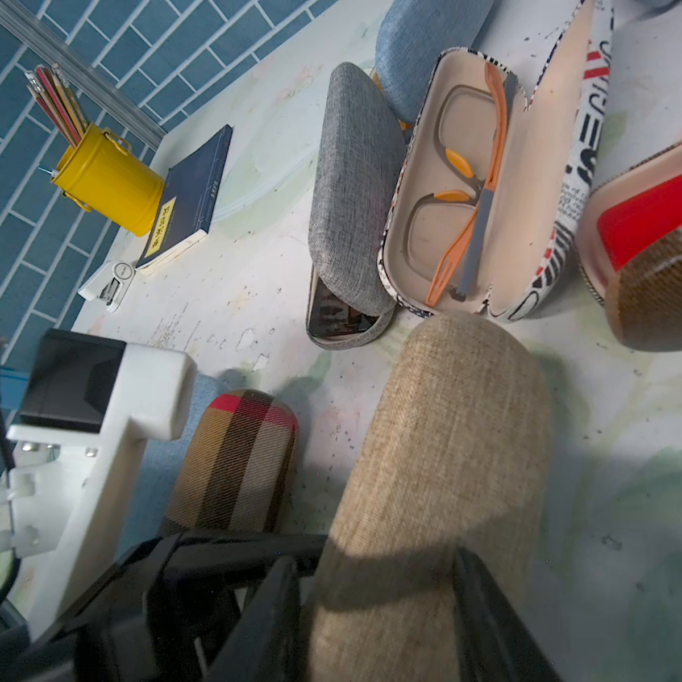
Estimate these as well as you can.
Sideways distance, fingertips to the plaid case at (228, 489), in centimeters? Looks like 7.9 centimeters to the left.
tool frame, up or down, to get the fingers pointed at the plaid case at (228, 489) Shift down.
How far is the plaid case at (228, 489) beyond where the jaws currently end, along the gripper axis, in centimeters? 8.9 centimeters ahead.
